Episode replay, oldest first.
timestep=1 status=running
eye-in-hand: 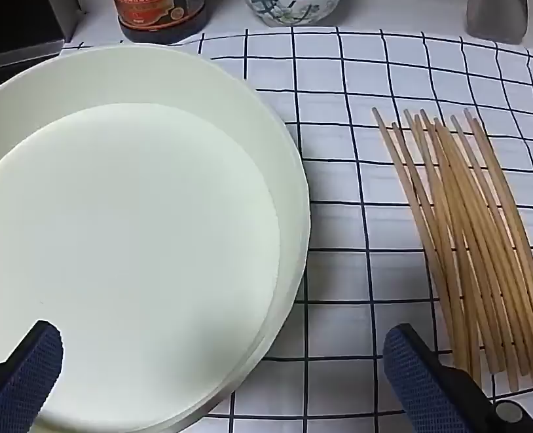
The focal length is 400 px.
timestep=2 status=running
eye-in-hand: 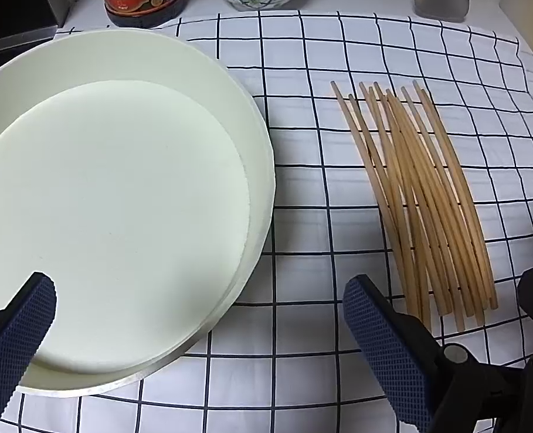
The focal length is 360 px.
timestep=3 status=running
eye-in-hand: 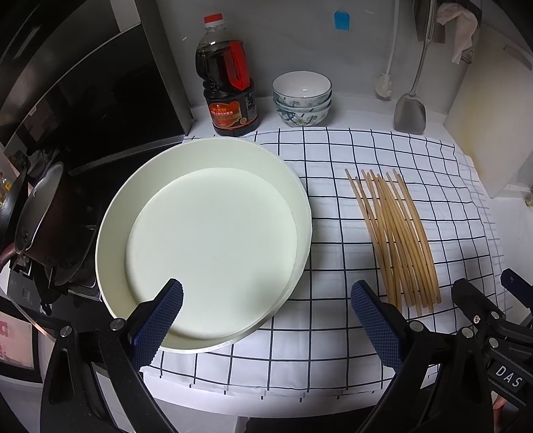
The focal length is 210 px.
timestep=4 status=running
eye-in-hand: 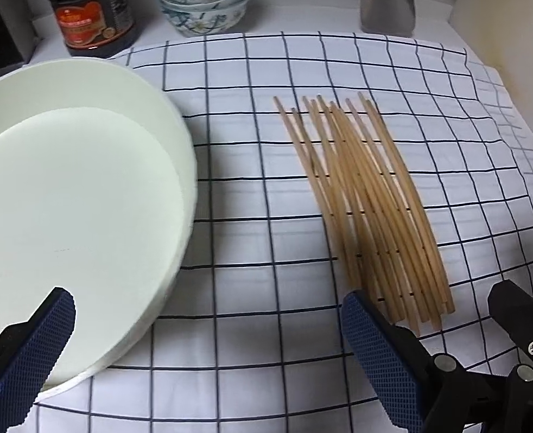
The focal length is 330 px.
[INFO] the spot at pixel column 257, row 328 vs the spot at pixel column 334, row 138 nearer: spot at pixel column 257, row 328
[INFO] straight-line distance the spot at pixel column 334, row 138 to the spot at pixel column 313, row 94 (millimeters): 65
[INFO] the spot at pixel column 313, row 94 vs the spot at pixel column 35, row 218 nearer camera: spot at pixel column 35, row 218
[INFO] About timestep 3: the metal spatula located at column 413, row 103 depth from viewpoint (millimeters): 332
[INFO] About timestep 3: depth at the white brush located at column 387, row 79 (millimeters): 351
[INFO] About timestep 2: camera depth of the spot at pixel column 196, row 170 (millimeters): 277
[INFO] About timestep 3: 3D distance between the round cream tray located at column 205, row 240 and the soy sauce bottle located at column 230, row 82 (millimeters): 278
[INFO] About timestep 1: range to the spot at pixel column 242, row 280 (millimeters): 254
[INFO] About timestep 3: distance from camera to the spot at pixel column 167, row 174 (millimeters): 321
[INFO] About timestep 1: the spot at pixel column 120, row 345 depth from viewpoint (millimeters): 230
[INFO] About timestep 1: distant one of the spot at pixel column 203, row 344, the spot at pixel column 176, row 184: spot at pixel column 176, row 184
